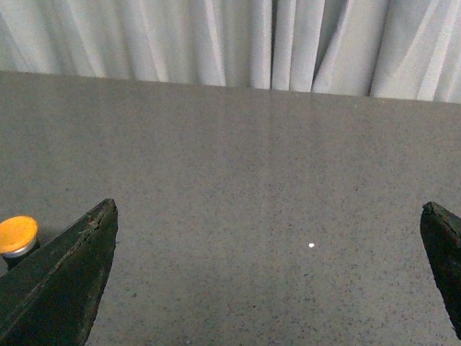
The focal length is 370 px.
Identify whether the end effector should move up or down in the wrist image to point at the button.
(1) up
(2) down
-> (2)
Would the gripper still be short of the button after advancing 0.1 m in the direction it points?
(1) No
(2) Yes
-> (2)
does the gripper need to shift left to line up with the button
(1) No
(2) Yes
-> (2)
